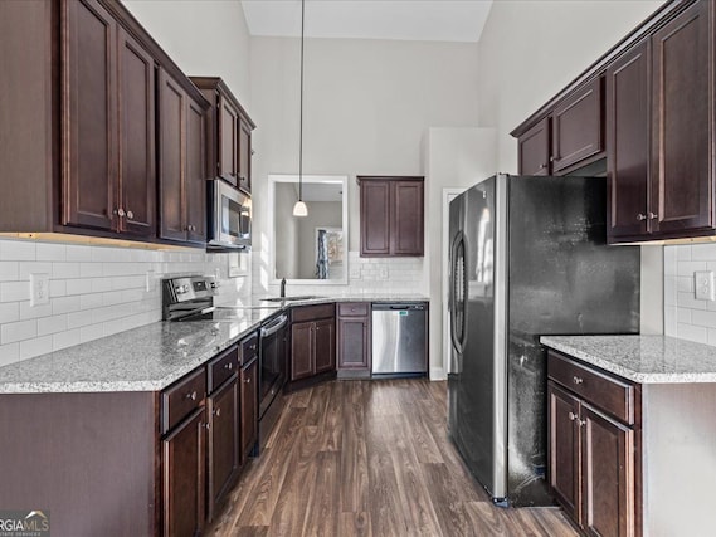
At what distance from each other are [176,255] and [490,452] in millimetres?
2316

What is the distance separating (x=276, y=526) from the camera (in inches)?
81.0

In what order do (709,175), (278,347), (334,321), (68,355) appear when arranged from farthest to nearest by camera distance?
(334,321), (278,347), (68,355), (709,175)

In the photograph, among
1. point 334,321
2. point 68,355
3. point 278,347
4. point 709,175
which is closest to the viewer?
point 709,175

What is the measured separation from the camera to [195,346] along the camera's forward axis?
1.92 metres

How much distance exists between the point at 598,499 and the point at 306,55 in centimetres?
520

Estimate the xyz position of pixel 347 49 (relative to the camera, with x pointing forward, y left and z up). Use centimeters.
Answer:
(521, 12, 266)

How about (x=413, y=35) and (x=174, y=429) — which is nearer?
(x=174, y=429)

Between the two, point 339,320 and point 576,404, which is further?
point 339,320

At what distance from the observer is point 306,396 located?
403 cm

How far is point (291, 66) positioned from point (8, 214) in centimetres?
446

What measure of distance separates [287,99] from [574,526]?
4.94 metres

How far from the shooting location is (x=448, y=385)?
308cm

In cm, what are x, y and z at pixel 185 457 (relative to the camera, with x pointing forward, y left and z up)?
(163, 64, -71)

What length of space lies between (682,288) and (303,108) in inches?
172

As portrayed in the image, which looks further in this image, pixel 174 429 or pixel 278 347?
pixel 278 347

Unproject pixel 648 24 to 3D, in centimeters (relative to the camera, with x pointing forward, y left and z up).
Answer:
(176, -123, 103)

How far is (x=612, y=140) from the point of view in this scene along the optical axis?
6.70 ft

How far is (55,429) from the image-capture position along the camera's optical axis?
139cm

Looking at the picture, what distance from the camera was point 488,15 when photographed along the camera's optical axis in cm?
484

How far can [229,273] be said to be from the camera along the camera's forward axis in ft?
13.4

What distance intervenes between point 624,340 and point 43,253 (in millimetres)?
2582

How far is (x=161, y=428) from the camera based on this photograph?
1.46 meters
